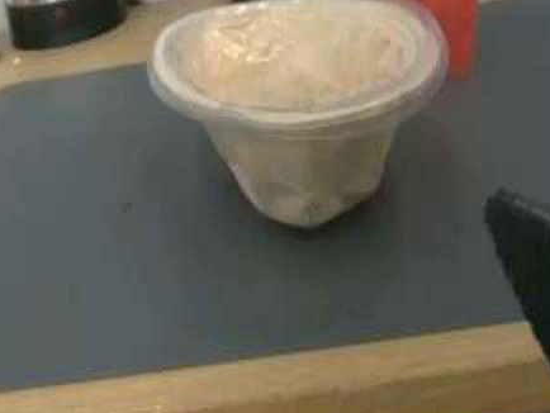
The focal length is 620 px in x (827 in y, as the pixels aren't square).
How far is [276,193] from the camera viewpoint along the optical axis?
30.6 centimetres

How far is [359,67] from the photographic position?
0.399 meters

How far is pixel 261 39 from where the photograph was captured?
0.438 meters

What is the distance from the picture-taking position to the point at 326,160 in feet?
0.953

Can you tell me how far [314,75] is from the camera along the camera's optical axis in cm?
42.5

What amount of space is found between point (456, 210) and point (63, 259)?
0.207 meters

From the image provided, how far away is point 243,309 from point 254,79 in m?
0.181

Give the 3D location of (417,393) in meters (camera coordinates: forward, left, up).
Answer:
(0.234, -0.049, -0.050)

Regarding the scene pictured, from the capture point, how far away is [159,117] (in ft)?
1.615

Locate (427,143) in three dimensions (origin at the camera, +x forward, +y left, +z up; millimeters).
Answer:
(406, -93, 30)

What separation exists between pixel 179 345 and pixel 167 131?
0.223m

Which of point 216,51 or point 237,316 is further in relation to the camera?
point 216,51

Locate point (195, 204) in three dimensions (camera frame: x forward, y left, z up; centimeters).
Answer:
(36.4, 4.7, 0.1)

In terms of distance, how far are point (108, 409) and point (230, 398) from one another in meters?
0.046

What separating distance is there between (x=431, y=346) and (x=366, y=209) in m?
0.103

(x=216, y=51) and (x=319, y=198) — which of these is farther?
(x=216, y=51)

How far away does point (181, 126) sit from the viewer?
47.1cm

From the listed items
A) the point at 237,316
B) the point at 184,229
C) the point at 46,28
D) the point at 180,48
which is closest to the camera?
the point at 237,316

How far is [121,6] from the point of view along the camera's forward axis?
0.787m

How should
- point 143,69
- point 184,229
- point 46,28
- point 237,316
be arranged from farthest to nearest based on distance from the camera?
point 46,28 → point 143,69 → point 184,229 → point 237,316

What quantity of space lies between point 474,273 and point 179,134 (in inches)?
9.32

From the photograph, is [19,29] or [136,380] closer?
[136,380]

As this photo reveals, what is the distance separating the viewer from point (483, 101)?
451mm
